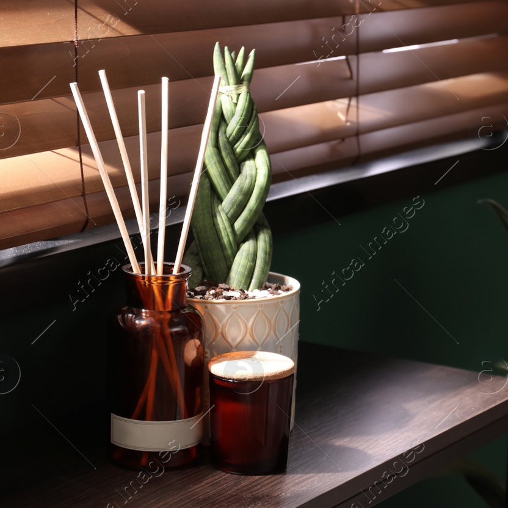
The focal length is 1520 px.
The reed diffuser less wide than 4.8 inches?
Yes.
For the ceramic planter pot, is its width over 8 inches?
No.
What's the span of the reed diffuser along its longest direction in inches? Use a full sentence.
The true length of the reed diffuser, not its pixel size, is 9.4 inches.
